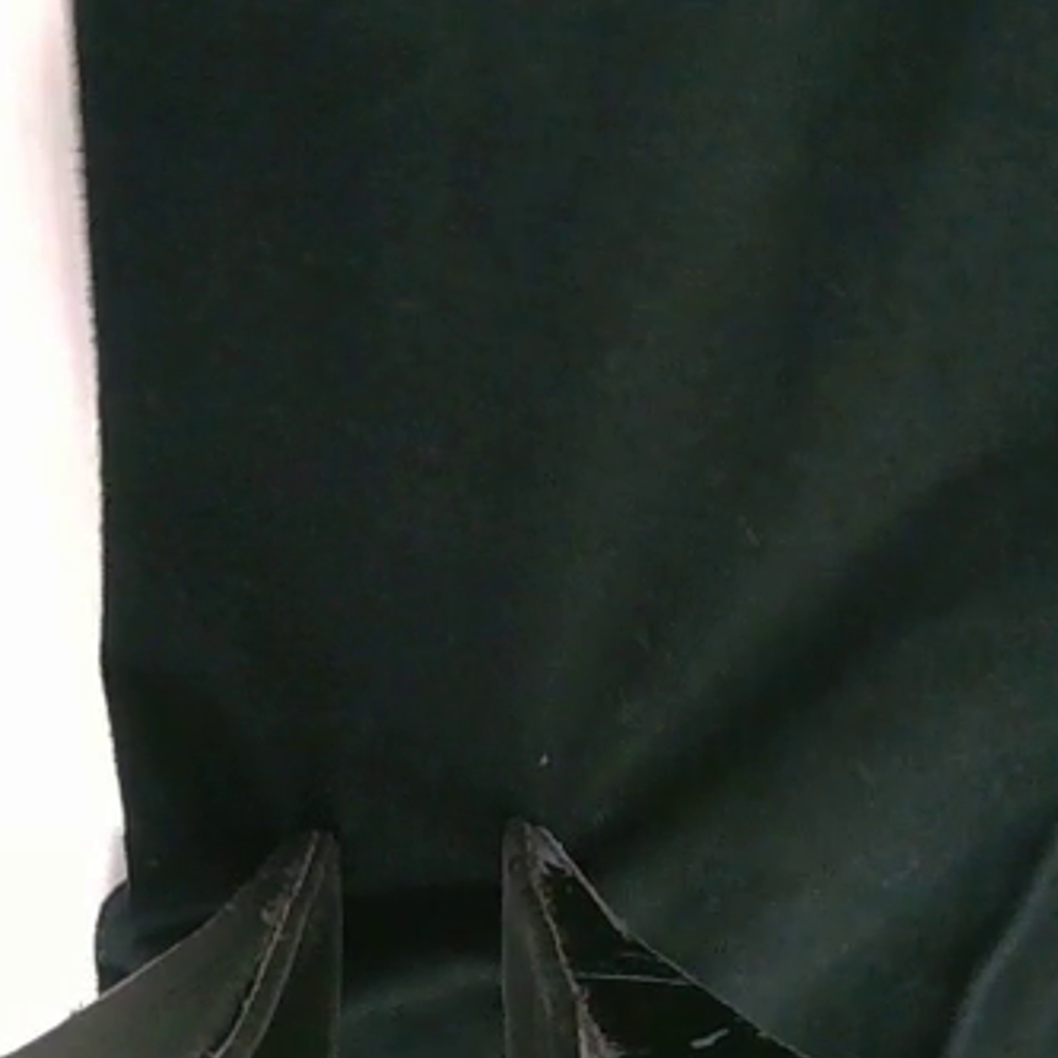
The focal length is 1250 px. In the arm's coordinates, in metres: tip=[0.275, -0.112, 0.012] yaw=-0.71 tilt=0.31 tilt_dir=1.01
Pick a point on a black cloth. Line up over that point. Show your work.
Black cloth: at (767, 414)
Spot straight below the gripper: (416, 846)
Gap right in the image ≈ 0.036 m
Gap up in the image ≈ 0.052 m
Image right, in the arm's axes = (cos(yaw), sin(yaw)) = (cos(-0.71), sin(-0.71)) = (0.758, -0.652)
Image up, in the arm's axes = (-sin(yaw), cos(yaw)) = (0.652, 0.758)
Move = gap right × image right + gap up × image up = 0.036 × (0.758, -0.652) + 0.052 × (0.652, 0.758) = (0.061, 0.016) m
New position = tip + move = (0.275, -0.112) + (0.061, 0.016) = (0.336, -0.096) m
Length of the move = √(0.061² + 0.016²) = 0.063 m
Lined up before moving (within 0.02 m)? 0.063 ≥ 0.02, so no
